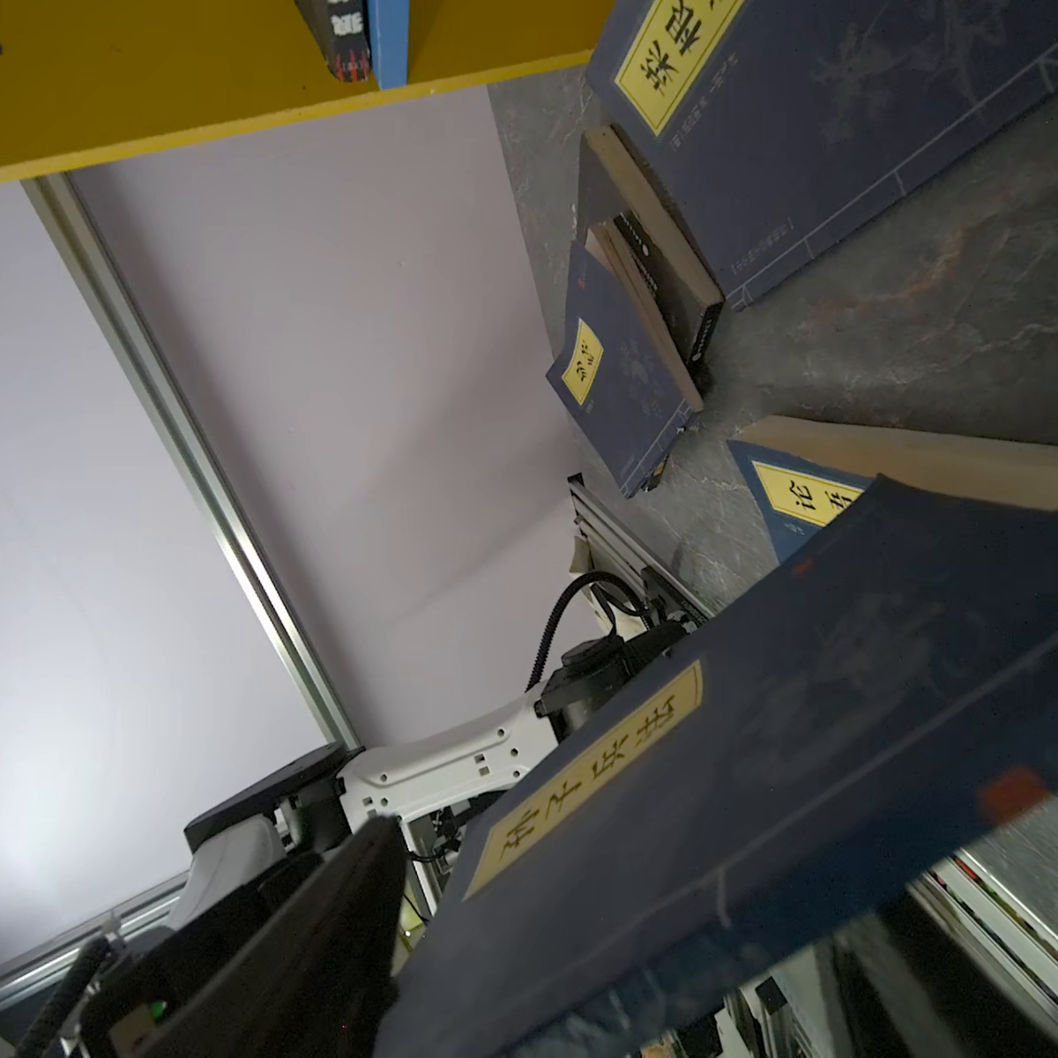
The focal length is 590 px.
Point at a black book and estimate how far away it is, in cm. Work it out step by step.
Pixel: (614, 189)
Opposite edges: (580, 160), (705, 349)
Size in pixels = sqrt((705 - 580)^2 + (349 - 160)^2) = 227 px
Real size ≈ 14.8 cm
Distance from the camera = focal length * real size / size in pixels = 590 * 14.8 / 227 = 38.5 cm
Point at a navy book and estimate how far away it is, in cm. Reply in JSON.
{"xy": [790, 112], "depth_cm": 22.2}
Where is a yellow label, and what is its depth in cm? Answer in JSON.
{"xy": [673, 60], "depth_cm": 25.1}
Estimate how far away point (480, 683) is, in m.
0.82
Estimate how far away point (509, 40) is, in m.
0.27
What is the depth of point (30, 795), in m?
0.65
